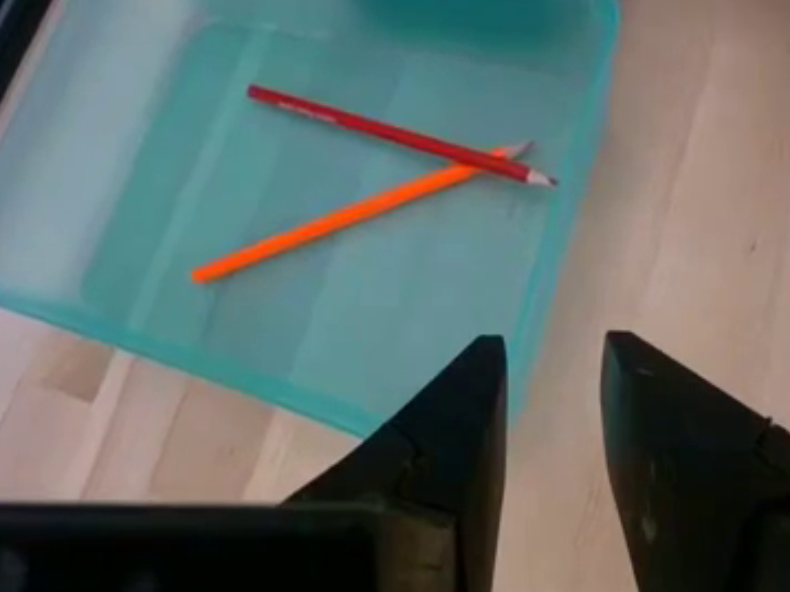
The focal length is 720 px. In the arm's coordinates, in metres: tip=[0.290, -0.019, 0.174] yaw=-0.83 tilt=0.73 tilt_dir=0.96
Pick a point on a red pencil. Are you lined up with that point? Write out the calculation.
Red pencil: at (392, 135)
Spot straight below the gripper: (593, 463)
Error right in the image ≈ -0.085 m
Error up in the image ≈ 0.150 m
Image right, in the arm's axes = (cos(yaw), sin(yaw)) = (cos(-0.83), sin(-0.83)) = (0.675, -0.738)
Image up, in the arm's axes = (-sin(yaw), cos(yaw)) = (0.738, 0.675)
Move = error right × image right + error up × image up = -0.085 × (0.675, -0.738) + 0.150 × (0.738, 0.675) = (0.053, 0.164) m
Target = tip + move = (0.290, -0.019) + (0.053, 0.164) = (0.343, 0.145) m
Distance to move = √(0.053² + 0.164²) = 0.172 m
Lined up (within 0.02 m)? 0.172 ≥ 0.02, so no
